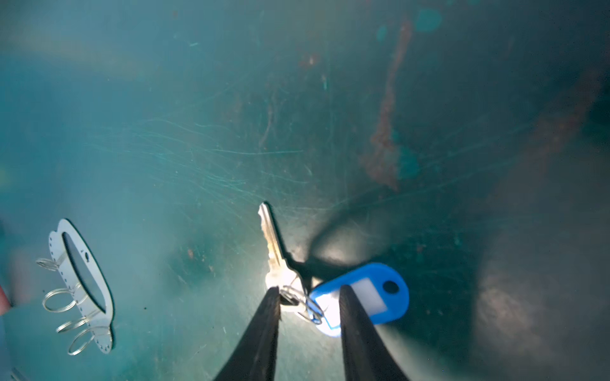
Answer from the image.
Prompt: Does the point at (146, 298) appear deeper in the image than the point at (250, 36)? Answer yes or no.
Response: Yes

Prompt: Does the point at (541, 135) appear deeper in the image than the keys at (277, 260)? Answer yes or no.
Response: No

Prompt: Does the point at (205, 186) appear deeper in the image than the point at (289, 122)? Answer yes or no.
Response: Yes

